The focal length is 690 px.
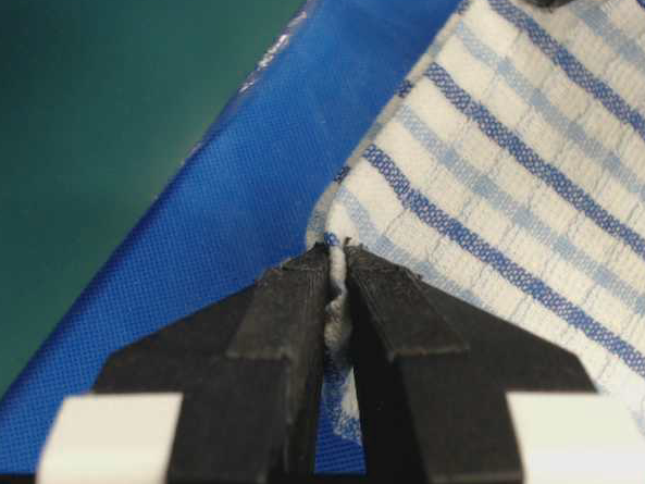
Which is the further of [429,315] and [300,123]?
[300,123]

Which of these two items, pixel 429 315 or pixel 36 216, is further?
pixel 36 216

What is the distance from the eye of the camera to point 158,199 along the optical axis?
0.691 ft

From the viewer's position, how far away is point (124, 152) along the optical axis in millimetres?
202

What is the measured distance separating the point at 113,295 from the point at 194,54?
0.076 meters

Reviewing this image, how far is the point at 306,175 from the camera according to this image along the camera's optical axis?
21.1cm

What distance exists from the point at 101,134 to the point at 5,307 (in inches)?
2.18

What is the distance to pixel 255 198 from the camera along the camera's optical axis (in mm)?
210

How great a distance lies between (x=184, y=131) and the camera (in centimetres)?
20.9

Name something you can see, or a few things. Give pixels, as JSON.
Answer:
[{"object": "towel", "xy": [498, 169]}]

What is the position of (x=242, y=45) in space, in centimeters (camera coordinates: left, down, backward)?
(2.5, -6.2, -21.7)

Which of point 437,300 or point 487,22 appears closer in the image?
point 437,300

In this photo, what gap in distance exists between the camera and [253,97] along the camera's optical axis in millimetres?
221

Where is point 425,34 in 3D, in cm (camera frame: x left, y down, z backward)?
(-3.4, -6.8, -22.6)

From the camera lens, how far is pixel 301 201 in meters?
0.209

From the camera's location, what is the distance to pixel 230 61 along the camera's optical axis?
0.215 m

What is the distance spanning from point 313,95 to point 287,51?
0.061 ft
